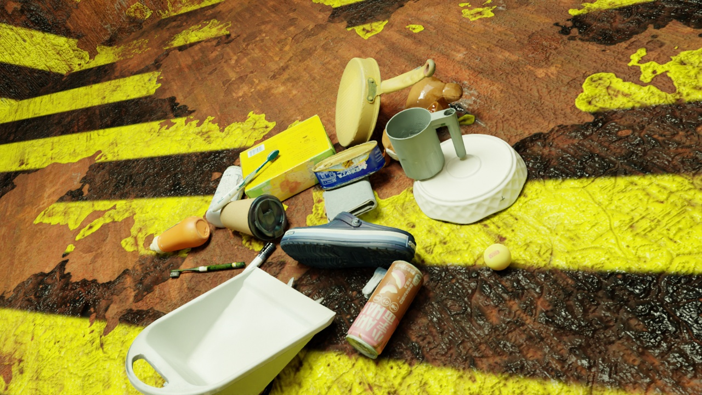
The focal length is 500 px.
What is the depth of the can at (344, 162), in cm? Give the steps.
Edge pixels: (317, 179), (381, 152)
Physical span: about 14.0 cm
Apparent span = sqrt((381 - 317)^2 + (179 - 152)^2) = 69 px
Depth = focal length * physical span / apparent span = 500 * 14.0 / 69 = 101.4 cm
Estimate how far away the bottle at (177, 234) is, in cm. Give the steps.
Edge pixels: (151, 250), (207, 222)
Physical span: about 13.8 cm
Apparent span = sqrt((207 - 151)^2 + (250 - 222)^2) = 63 px
Depth = focal length * physical span / apparent span = 500 * 13.8 / 63 = 109.5 cm
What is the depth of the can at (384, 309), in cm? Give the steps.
Edge pixels: (412, 264), (359, 351)
Physical span: about 15.6 cm
Apparent span = sqrt((412 - 359)^2 + (351 - 264)^2) = 102 px
Depth = focal length * physical span / apparent span = 500 * 15.6 / 102 = 76.5 cm
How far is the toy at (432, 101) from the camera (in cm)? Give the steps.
Edge pixels: (385, 158), (459, 85)
Physical span: about 21.1 cm
Apparent span = sqrt((459 - 385)^2 + (158 - 85)^2) = 104 px
Depth = focal length * physical span / apparent span = 500 * 21.1 / 104 = 101.4 cm
